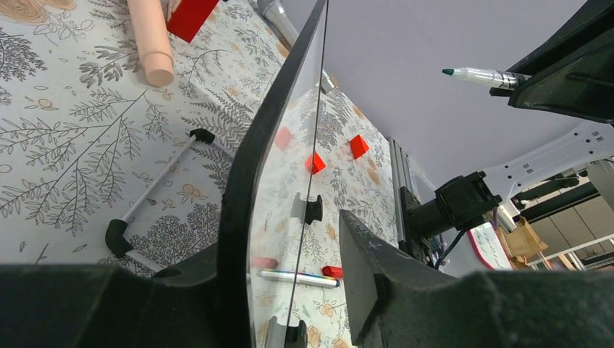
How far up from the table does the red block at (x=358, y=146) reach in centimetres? 2.2cm
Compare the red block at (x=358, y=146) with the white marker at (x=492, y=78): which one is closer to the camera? the white marker
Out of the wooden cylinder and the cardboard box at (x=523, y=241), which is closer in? the wooden cylinder
